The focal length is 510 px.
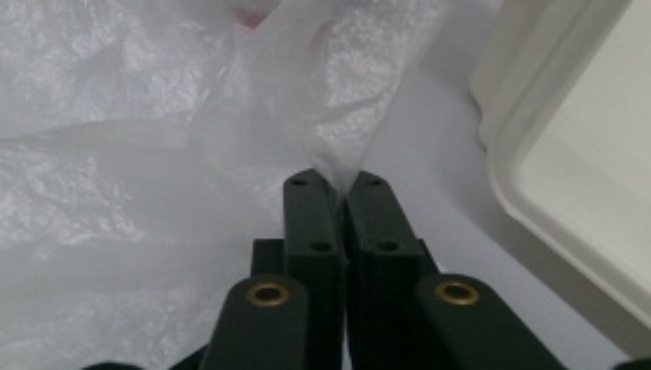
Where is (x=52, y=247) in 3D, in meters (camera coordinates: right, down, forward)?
(-0.057, 0.013, 0.101)

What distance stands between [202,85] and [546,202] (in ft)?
0.351

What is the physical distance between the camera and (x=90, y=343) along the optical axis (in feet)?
0.300

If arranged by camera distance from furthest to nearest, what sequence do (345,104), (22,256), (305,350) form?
(345,104) → (22,256) → (305,350)

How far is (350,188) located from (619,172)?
102 mm

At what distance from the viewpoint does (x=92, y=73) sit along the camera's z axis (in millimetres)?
146

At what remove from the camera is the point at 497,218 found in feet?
0.478

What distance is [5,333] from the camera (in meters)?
0.090

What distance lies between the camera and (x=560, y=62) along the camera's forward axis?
10.4cm

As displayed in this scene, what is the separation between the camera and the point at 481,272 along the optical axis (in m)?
0.136

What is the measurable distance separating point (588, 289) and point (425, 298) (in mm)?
88

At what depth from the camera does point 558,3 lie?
0.113 metres

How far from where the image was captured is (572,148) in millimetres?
166

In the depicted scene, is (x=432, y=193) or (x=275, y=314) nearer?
(x=275, y=314)

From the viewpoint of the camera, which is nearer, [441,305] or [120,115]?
[441,305]

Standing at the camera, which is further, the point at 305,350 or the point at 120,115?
the point at 120,115

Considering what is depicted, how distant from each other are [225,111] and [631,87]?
146 millimetres

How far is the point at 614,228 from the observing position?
15.1 cm

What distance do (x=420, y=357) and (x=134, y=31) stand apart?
5.34 inches

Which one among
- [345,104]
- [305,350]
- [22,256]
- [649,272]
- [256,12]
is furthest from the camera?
[256,12]

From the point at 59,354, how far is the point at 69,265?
18 mm

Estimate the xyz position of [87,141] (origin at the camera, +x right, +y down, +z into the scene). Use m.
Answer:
(-0.060, -0.011, 0.124)

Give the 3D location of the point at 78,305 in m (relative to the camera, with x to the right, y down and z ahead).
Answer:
(-0.048, 0.023, 0.095)
